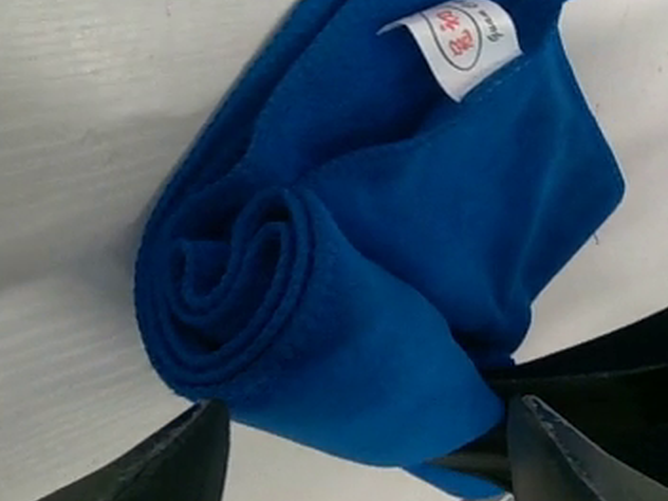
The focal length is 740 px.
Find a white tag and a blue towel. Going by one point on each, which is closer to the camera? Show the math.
White tag: at (463, 37), depth ≈ 20.4 cm
Blue towel: at (298, 283), depth ≈ 15.7 cm
Comparison: 15.7 < 20.4
Answer: blue towel
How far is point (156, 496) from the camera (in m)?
0.102
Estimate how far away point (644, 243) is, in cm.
39.5
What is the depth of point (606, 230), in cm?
35.6
